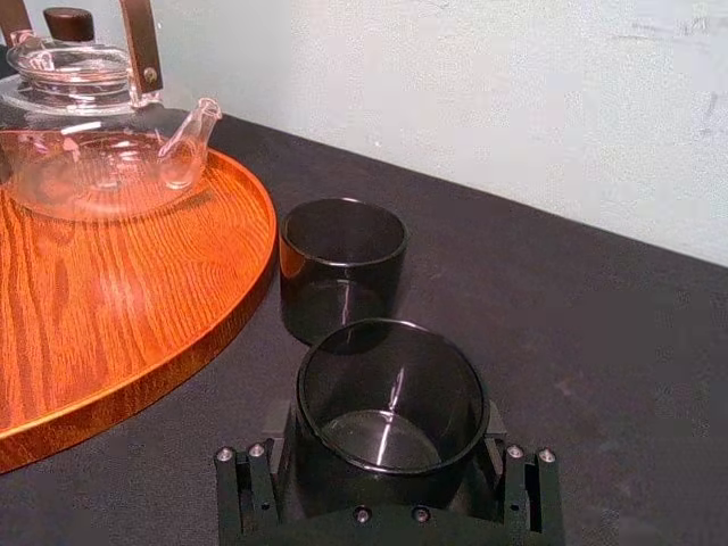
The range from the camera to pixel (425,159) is 44 cm.
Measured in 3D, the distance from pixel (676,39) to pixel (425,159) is 21 cm.
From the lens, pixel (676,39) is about 31 cm away.
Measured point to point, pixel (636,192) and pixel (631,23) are 13 cm apart.
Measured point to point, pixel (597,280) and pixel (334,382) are 22 cm apart.
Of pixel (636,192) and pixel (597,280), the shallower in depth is pixel (597,280).
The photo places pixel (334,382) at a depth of 18 cm.
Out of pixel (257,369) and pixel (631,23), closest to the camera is pixel (257,369).
